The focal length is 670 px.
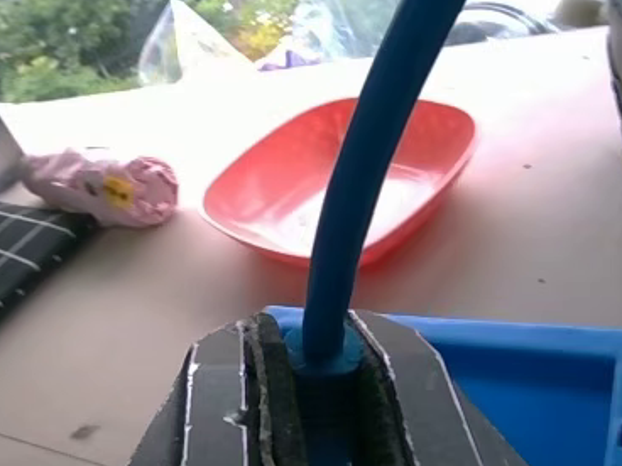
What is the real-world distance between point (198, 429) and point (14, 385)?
0.387 meters

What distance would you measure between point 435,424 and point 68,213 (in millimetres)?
507

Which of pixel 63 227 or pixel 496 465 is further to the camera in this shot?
pixel 63 227

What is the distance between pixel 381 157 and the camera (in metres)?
0.073

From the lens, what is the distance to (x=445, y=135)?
435mm

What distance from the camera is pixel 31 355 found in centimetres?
42.3

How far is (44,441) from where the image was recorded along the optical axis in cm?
35.4

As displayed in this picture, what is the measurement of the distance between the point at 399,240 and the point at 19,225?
0.333 meters

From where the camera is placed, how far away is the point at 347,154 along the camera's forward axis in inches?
2.88

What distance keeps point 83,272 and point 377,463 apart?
45.3 centimetres

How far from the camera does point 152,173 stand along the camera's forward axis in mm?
497

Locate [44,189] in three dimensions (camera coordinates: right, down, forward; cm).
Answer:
(-22.0, -3.6, 53.5)

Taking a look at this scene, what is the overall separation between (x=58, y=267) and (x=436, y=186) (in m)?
0.291

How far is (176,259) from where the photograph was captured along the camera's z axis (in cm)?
45.7

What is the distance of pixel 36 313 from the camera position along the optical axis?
1.510ft

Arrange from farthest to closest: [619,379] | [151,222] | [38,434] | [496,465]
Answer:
[151,222], [38,434], [619,379], [496,465]

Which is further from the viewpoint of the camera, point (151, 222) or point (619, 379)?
point (151, 222)

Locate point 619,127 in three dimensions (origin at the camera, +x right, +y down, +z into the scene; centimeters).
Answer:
(17.6, -6.0, 40.9)

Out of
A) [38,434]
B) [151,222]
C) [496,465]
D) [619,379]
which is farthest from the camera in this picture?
[151,222]

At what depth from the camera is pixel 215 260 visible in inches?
17.30

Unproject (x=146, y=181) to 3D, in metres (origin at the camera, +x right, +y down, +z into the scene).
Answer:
(-0.123, -0.038, 0.494)

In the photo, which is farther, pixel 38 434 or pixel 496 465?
pixel 38 434

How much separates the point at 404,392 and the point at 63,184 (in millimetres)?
494
